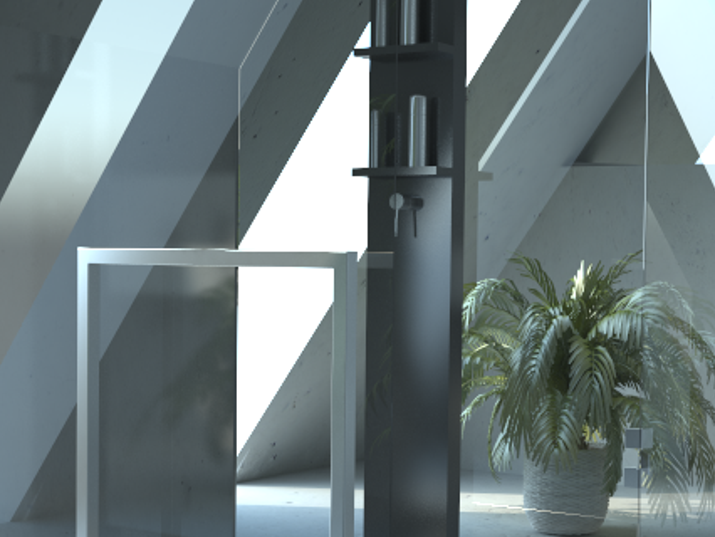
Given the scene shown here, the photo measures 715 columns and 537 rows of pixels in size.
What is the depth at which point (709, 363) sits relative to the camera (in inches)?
105

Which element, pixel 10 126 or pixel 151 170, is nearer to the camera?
pixel 151 170

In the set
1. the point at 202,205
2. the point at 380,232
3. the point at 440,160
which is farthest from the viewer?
the point at 440,160

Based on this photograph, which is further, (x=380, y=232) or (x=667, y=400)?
(x=667, y=400)

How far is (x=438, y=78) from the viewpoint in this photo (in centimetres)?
365

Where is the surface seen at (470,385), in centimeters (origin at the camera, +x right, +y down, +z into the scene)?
(28, 29, 367)

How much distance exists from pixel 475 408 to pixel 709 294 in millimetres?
1075

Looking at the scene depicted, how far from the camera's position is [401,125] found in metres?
3.72

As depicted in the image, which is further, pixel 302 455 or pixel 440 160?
pixel 440 160

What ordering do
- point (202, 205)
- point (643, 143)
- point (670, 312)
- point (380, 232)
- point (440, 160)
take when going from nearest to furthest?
point (380, 232) < point (202, 205) < point (670, 312) < point (643, 143) < point (440, 160)

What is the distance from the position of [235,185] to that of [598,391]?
112cm

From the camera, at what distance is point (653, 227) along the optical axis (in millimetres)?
3279

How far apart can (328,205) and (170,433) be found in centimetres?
57

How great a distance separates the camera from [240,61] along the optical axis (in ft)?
9.14

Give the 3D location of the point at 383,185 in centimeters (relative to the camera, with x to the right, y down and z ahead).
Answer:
(5, -14, 259)

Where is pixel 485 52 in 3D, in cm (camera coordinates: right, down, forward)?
(31, -53, 365)

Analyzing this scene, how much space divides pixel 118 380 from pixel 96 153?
17.7 inches

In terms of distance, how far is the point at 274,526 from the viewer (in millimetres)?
2736

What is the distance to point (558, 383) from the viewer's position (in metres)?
3.52

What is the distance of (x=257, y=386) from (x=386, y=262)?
369 millimetres

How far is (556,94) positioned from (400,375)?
0.79 m

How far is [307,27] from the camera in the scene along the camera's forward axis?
106 inches

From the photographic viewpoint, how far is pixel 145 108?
2927 millimetres
